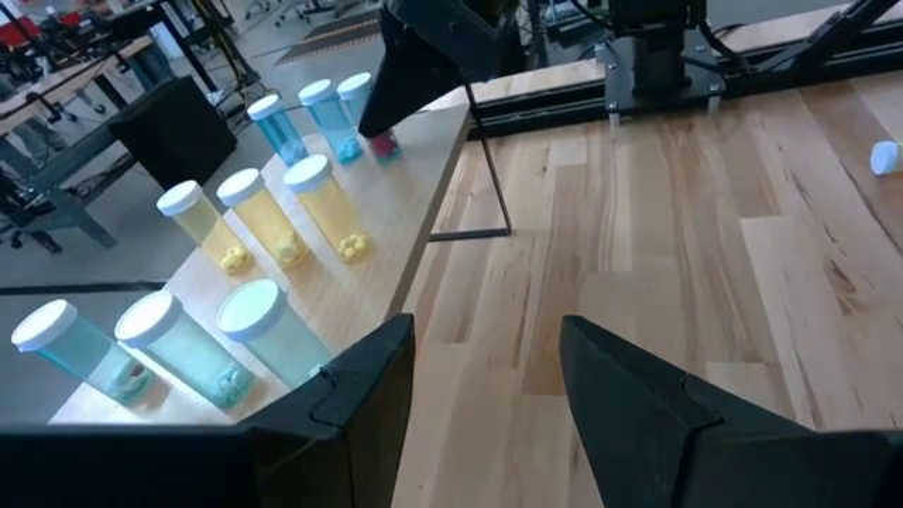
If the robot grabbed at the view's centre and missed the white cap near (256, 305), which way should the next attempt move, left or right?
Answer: left
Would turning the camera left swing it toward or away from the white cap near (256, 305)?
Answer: toward
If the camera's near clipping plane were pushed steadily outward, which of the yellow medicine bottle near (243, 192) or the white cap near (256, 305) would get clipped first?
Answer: the white cap
